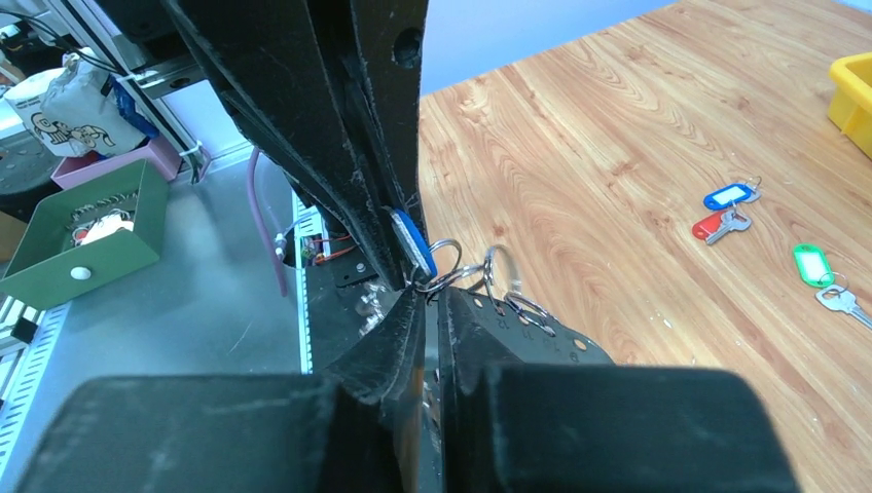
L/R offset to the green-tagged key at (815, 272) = Right: 13 in.
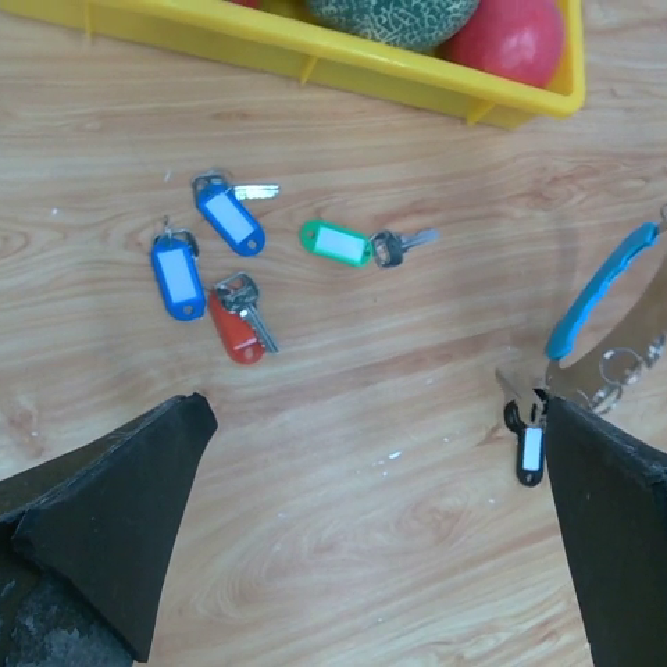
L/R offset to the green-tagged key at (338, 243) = Left: 1 in.
